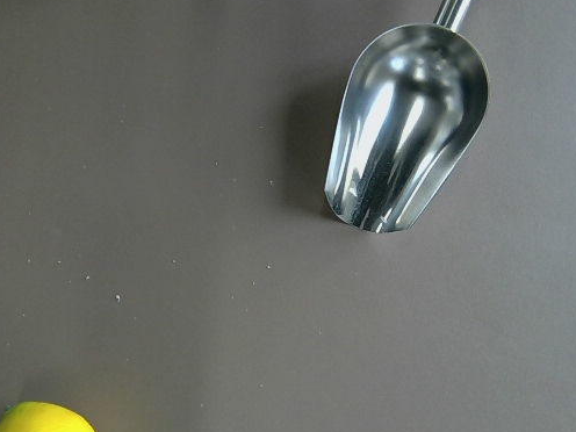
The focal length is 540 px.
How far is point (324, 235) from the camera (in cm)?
40.7
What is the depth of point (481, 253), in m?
0.409
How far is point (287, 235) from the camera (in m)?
0.407
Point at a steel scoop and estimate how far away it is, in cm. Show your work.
Pixel: (415, 102)
Edge pixels: (352, 68), (487, 102)
Apparent size = √((487 - 352)² + (102 - 68)²) = 139 px
Actual size ≈ 9.6 cm
Distance from the camera = focal length × actual size / apparent size = 540 × 9.6 / 139 = 37.3 cm
